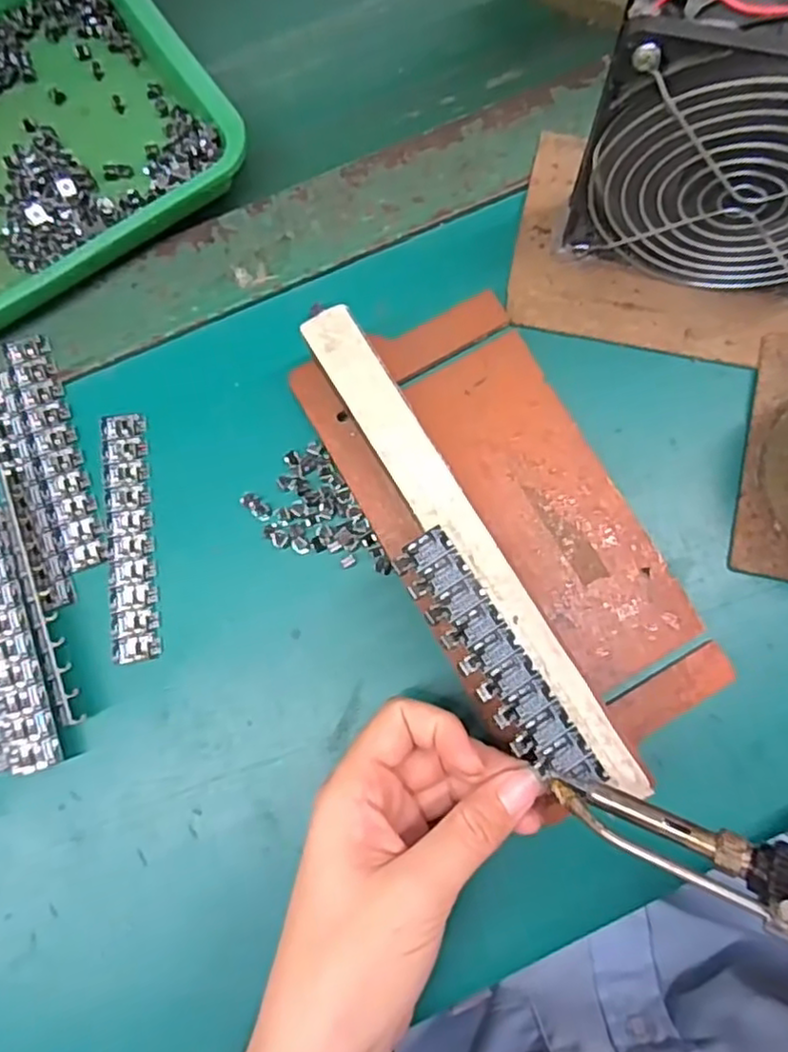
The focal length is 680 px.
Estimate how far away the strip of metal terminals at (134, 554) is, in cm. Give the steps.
Edge pixels: (122, 415), (137, 662)
Real size: about 10.7 cm
Apparent size = sqrt((137 - 122)^2 + (662 - 415)^2) = 247 px
Depth = focal length * real size / apparent size = 680 * 10.7 / 247 = 29.5 cm
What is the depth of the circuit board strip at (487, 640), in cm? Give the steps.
Edge pixels: (411, 542), (571, 780)
Real size: about 10.4 cm
Apparent size = sqrt((571 - 411)^2 + (780 - 542)^2) = 287 px
Depth = focal length * real size / apparent size = 680 * 10.4 / 287 = 24.6 cm
